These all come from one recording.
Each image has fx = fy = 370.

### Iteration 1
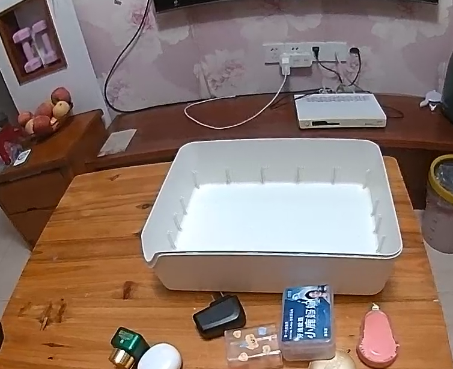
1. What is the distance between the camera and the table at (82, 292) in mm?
Approx. 506 mm.

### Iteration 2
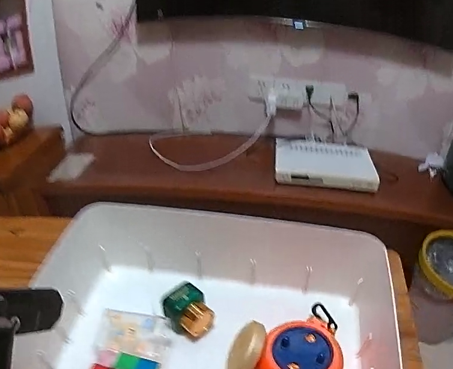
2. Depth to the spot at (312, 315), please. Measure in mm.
Approx. 352 mm.
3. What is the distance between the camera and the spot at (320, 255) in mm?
Approx. 356 mm.
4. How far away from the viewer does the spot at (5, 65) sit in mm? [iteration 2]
Approx. 1295 mm.
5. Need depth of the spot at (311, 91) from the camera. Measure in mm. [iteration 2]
Approx. 1276 mm.
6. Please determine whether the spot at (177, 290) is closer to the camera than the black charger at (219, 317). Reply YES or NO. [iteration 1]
NO.
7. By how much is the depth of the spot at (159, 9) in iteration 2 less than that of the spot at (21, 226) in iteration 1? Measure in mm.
372 mm.
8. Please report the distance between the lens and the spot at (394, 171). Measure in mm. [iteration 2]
Approx. 1204 mm.
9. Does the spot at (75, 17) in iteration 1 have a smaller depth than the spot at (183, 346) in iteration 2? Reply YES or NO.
NO.
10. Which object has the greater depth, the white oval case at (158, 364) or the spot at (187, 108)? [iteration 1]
The spot at (187, 108).
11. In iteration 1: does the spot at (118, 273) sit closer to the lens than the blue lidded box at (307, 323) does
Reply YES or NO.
NO.
